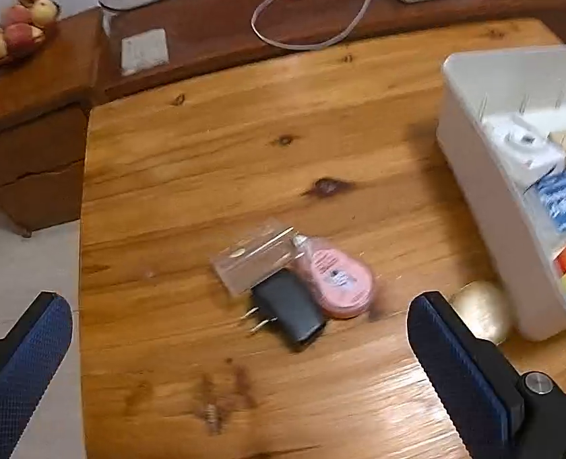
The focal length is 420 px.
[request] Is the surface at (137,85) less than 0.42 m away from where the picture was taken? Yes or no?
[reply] No.
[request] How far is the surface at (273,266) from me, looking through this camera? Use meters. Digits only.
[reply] 0.304
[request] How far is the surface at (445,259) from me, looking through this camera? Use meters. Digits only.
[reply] 0.320
